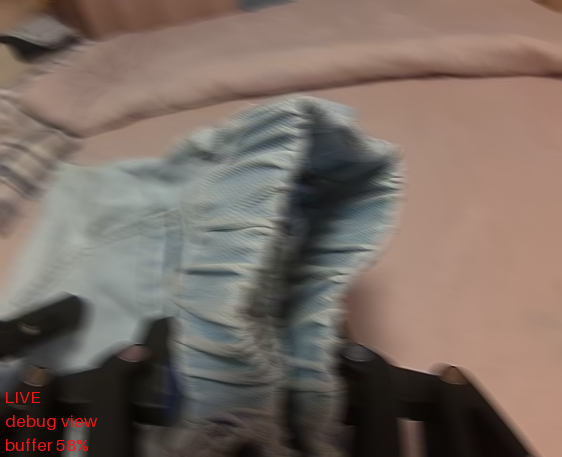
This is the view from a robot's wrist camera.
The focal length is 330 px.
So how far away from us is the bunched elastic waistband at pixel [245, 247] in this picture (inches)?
about 2.7 inches

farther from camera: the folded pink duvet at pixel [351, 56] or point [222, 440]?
the folded pink duvet at pixel [351, 56]

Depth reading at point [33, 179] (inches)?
about 23.0 inches

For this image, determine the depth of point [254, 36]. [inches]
about 30.5 inches

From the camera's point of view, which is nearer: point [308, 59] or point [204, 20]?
point [308, 59]

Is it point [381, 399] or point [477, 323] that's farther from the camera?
point [477, 323]

